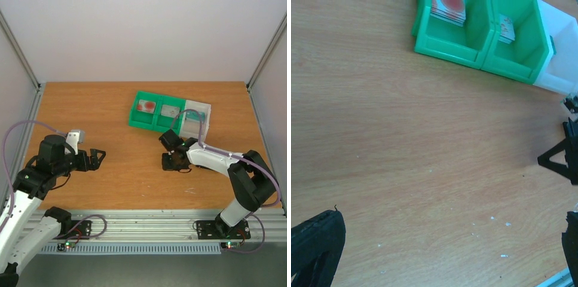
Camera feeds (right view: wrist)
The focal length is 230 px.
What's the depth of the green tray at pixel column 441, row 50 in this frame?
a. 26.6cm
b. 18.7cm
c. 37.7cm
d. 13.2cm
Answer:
c
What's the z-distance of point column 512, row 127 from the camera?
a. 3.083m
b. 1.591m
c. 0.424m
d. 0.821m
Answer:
c
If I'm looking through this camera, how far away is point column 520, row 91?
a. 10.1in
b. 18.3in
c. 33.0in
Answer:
b
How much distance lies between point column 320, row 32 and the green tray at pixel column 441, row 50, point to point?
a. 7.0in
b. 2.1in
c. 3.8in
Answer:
a
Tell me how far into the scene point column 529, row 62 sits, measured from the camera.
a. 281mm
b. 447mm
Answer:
b
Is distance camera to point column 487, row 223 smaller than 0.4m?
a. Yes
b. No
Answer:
a
